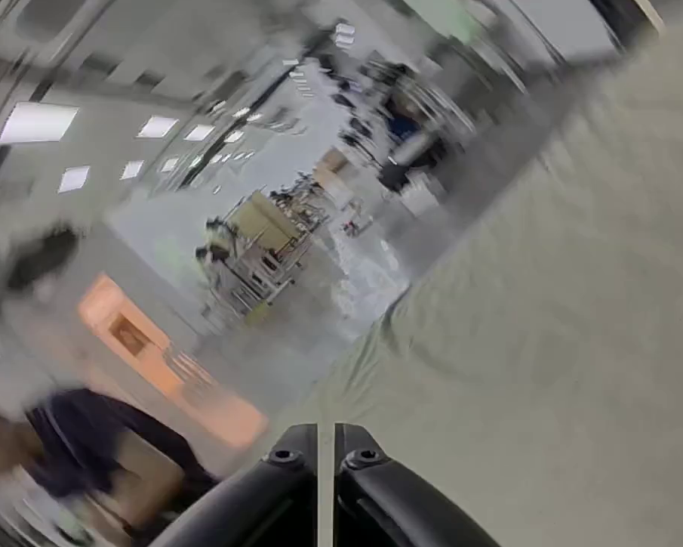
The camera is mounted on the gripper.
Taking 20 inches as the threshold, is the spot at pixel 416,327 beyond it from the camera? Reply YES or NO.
YES.
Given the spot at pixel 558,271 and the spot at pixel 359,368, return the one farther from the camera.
spot at pixel 359,368
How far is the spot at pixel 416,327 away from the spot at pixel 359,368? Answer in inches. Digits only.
7
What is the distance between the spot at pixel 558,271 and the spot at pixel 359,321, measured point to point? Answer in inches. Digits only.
92
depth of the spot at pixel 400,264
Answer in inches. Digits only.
113
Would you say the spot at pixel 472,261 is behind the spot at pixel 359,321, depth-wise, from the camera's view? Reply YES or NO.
NO.
